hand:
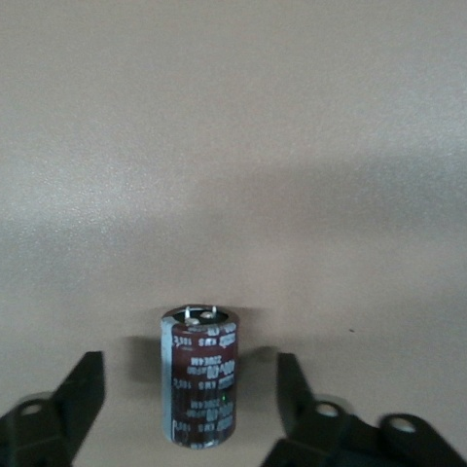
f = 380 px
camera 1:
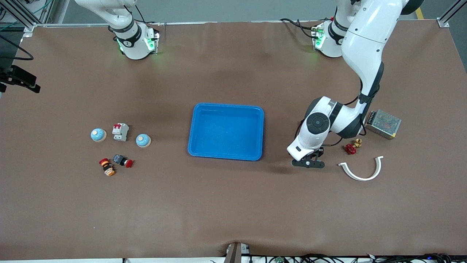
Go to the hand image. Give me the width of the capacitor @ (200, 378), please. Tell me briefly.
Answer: Somewhere near 2.7 cm.
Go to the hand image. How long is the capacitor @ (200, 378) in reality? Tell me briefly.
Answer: About 5.3 cm, I think.
